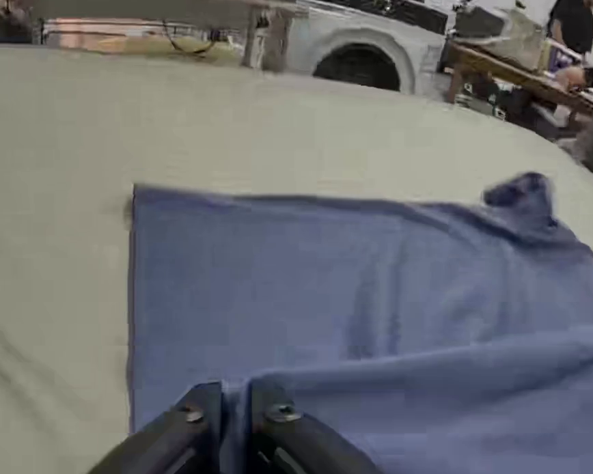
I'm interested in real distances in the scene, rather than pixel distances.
The spot at pixel column 363, row 33 and the spot at pixel column 351, row 298 are 1.21 metres apart.
The spot at pixel column 351, row 298 appears at a camera distance of 0.27 metres.
The estimated depth of the spot at pixel column 119, row 424 from the camera is 0.18 metres.
Of the two, the spot at pixel column 208, row 268 and the spot at pixel column 60, row 399, the farther is the spot at pixel column 208, row 268.
The spot at pixel column 335, row 279 lies at a distance from the spot at pixel column 119, row 424 of about 0.17 metres.
